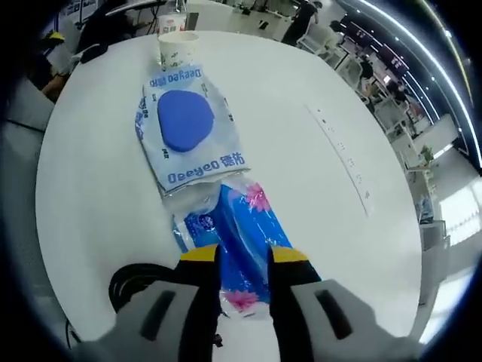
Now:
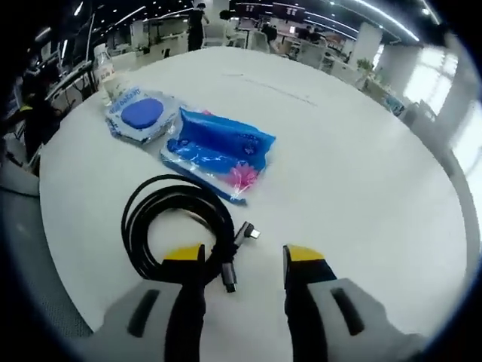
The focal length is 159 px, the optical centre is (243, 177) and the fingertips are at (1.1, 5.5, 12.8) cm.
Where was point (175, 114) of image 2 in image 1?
[219, 165]
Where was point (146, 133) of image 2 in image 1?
[171, 168]
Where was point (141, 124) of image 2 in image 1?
[171, 144]
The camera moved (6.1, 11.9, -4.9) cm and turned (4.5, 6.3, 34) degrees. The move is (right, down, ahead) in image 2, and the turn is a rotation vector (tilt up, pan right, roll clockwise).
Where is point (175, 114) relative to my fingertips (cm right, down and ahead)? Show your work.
Same point in image 1: (219, 165)
Lens distortion: too large to triangulate
Depth ≈ 21.5 cm
Right of the camera ≈ -10.6 cm
Down from the camera ≈ -9.7 cm
From the fingertips = (right, down, depth) − fingertips = (-10.6, -9.7, 21.5) − (1.1, 5.5, 12.8) = (-11.7, -15.2, 8.7) cm
Between the fingers? no
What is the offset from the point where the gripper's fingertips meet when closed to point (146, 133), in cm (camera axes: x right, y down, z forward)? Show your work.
Same point in image 1: (171, 168)
Lens distortion: too large to triangulate
Depth ≈ 19.7 cm
Right of the camera ≈ -14.3 cm
Down from the camera ≈ -6.5 cm
From the fingertips = (right, down, depth) − fingertips = (-14.3, -6.5, 19.7) − (1.1, 5.5, 12.8) = (-15.4, -12.0, 6.9) cm
Between the fingers? no
